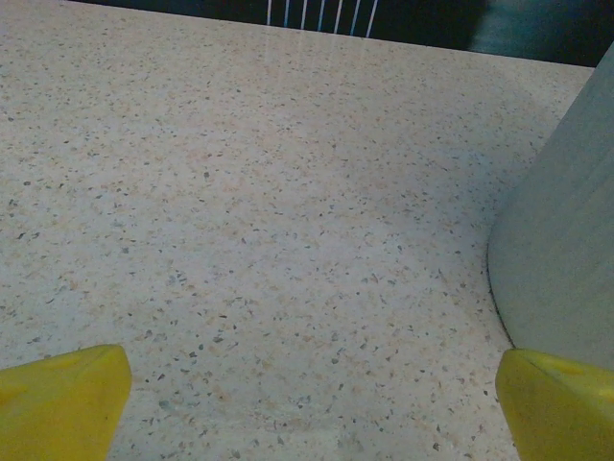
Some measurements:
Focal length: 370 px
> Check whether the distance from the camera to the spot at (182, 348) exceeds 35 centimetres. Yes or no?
no
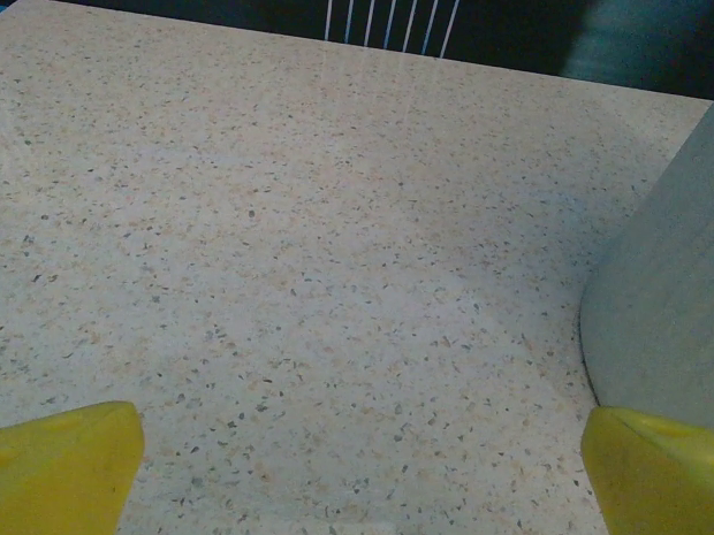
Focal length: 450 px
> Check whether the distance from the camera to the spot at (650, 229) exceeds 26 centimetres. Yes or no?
no
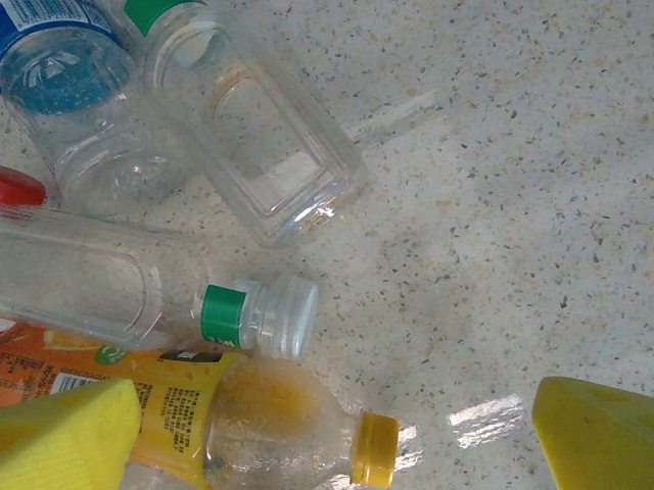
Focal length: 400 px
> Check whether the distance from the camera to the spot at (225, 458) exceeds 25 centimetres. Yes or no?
no
